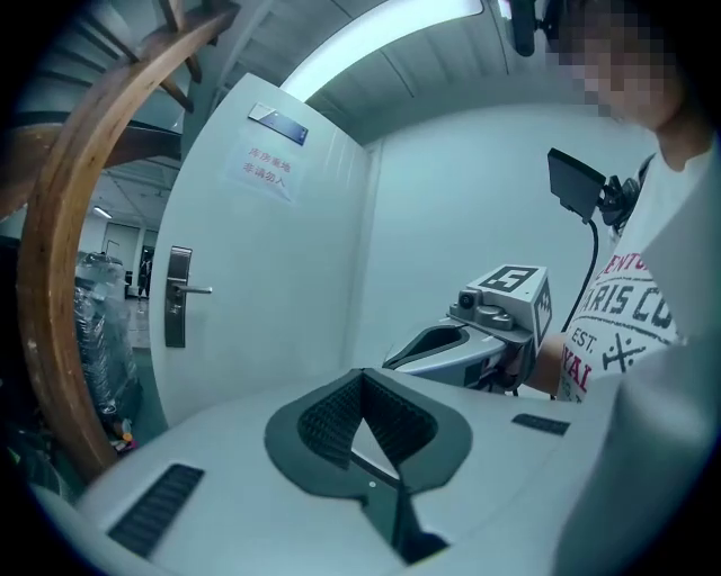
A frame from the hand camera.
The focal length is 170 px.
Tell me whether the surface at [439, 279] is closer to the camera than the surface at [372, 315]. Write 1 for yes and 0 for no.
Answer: 1
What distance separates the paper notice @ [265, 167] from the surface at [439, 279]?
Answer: about 89.5 cm
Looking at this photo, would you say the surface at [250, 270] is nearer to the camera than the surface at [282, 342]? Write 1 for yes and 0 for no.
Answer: 1
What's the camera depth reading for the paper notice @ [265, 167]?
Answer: about 55.9 cm
